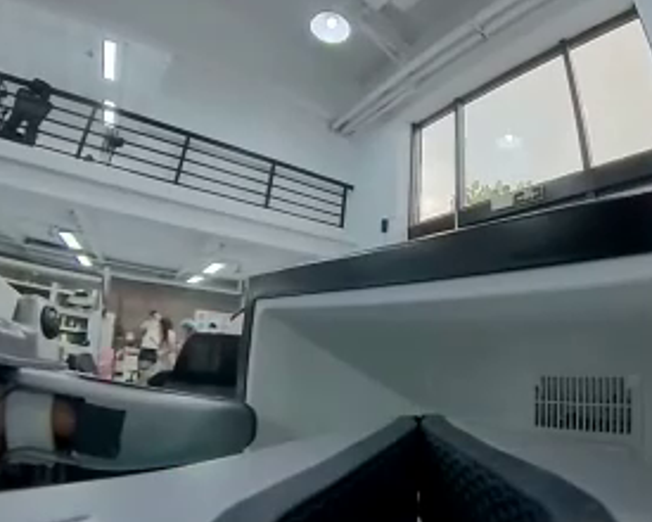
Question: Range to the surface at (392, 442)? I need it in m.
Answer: 0.091 m.

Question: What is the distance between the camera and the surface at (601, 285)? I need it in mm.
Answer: 88 mm.

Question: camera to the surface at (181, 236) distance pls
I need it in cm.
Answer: 492.4 cm.

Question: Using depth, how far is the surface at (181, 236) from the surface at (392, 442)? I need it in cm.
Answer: 523.6 cm.

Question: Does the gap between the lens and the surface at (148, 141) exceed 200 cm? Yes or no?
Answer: Yes.

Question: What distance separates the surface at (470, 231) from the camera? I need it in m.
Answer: 0.130 m.

